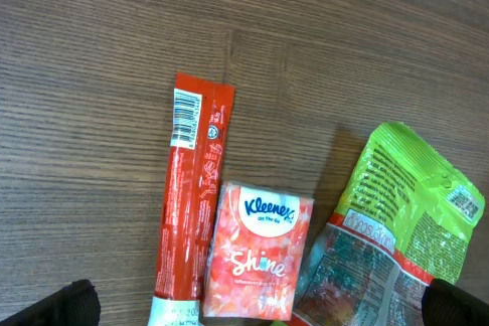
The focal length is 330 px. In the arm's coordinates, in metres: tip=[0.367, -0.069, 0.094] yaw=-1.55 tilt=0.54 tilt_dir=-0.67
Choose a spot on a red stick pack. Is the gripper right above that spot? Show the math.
Red stick pack: pixel (191, 201)
Where the gripper would land: (200, 233)
Error right in the image ≈ -0.005 m
Error up in the image ≈ 0.018 m
Image right, in the arm's axes = (cos(yaw), sin(yaw)) = (cos(-1.55), sin(-1.55)) = (0.021, -1.000)
Image up, in the arm's axes = (-sin(yaw), cos(yaw)) = (1.000, 0.021)
Move = error right × image right + error up × image up = -0.005 × (0.021, -1.000) + 0.018 × (1.000, 0.021) = (0.018, 0.005) m
Goal = tip + move = (0.367, -0.069) + (0.018, 0.005) = (0.385, -0.064) m
Length of the move = √(0.018² + 0.005²) = 0.019 m
Lined up (within 0.02 m)? 0.019 < 0.02, so yes
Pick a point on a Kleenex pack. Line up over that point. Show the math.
Kleenex pack: pixel (261, 252)
Where the gripper would land: (200, 233)
Error right in the image ≈ 0.031 m
Error up in the image ≈ -0.010 m
Image right, in the arm's axes = (cos(yaw), sin(yaw)) = (cos(-1.55), sin(-1.55)) = (0.021, -1.000)
Image up, in the arm's axes = (-sin(yaw), cos(yaw)) = (1.000, 0.021)
Move = error right × image right + error up × image up = 0.031 × (0.021, -1.000) + (-0.010) × (1.000, 0.021) = (-0.009, -0.031) m
Goal = tip + move = (0.367, -0.069) + (-0.009, -0.031) = (0.358, -0.100) m
Length of the move = √((-0.009)² + (-0.031)²) = 0.032 m
Lined up to begin with (within 0.02 m)? 0.032 ≥ 0.02, so no
